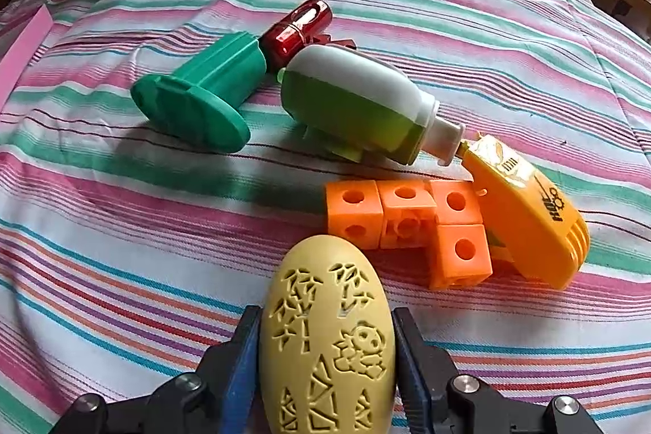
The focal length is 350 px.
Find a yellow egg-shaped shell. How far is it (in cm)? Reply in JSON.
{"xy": [328, 347], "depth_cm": 9.5}
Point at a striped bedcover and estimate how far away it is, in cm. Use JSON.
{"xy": [72, 270], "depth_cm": 12.7}
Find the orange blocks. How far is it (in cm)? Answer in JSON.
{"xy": [412, 218], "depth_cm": 12.5}
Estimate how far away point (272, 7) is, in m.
0.234
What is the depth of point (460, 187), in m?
0.130
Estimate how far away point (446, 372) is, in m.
0.082
